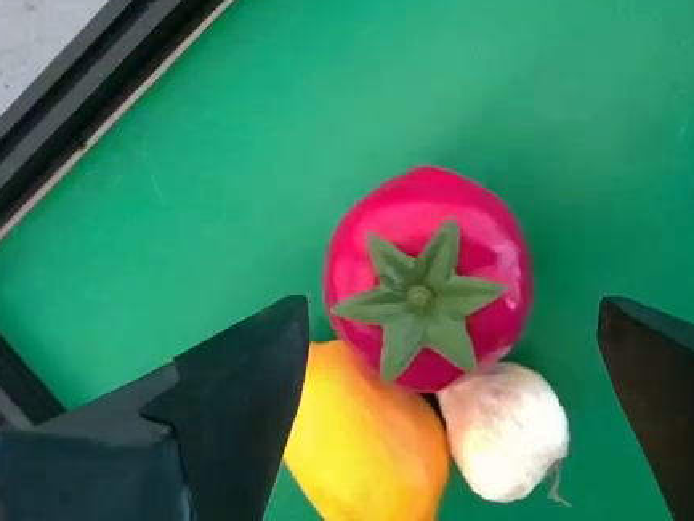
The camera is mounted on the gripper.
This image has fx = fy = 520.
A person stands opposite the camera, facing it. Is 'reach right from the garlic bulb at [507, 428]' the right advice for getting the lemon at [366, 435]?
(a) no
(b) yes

b

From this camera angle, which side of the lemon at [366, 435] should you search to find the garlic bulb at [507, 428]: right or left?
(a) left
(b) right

b

